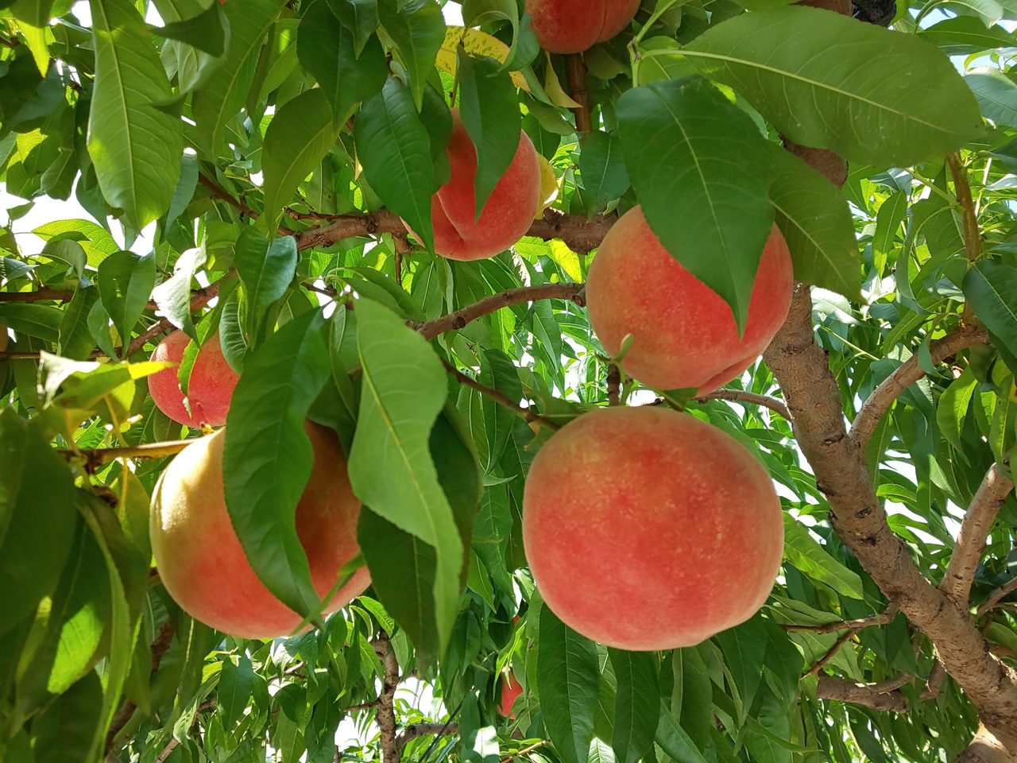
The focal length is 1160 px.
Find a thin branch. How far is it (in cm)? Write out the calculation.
Pixel: (501, 302)
Edges: (410, 327), (583, 284)
Size in pixels = √((583 − 410)² + (327 − 284)²) = 178 px
True size ≈ 7.7 cm
Depth = focal length × true size / size in pixels = 1160 × 7.7 / 178 = 50.2 cm
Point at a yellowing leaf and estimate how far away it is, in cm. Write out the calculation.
Pixel: (474, 49)
Edges: (442, 43), (529, 86)
Size in pixels = √((529 − 442)² + (86 − 43)²) = 97 px
True size ≈ 4.1 cm
Depth = focal length × true size / size in pixels = 1160 × 4.1 / 97 = 49.0 cm
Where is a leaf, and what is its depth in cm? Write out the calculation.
Pixel: (404, 446)
Edges: (373, 302), (443, 647)
Size in pixels = √((443 − 373)² + (647 − 302)²) = 352 px
True size ≈ 9.7 cm
Depth = focal length × true size / size in pixels = 1160 × 9.7 / 352 = 32.0 cm
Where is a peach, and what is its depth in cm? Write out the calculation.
Pixel: (649, 528)
Edges: (527, 486), (777, 571)
Size in pixels = √((777 − 527)² + (571 − 486)²) = 264 px
True size ≈ 8.9 cm
Depth = focal length × true size / size in pixels = 1160 × 8.9 / 264 = 39.1 cm
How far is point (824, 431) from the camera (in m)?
0.648
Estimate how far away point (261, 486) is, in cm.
35.2
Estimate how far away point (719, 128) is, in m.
0.359
